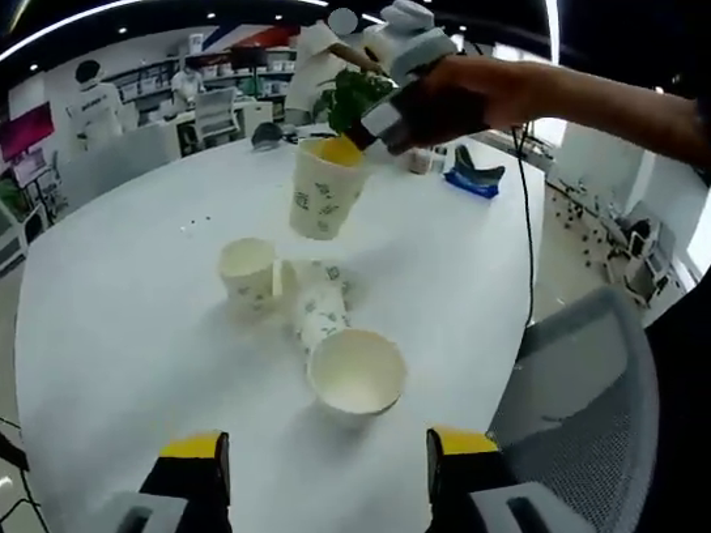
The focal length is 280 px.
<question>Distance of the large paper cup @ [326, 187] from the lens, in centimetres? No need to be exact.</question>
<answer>The camera is 22 centimetres from the large paper cup @ [326, 187].</answer>
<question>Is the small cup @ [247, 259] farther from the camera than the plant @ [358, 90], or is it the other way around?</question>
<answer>The plant is more distant.</answer>
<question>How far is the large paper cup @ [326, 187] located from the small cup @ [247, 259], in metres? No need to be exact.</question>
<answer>Just about 0.13 metres.</answer>
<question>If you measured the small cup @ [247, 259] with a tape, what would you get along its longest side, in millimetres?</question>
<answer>92 millimetres end to end.</answer>
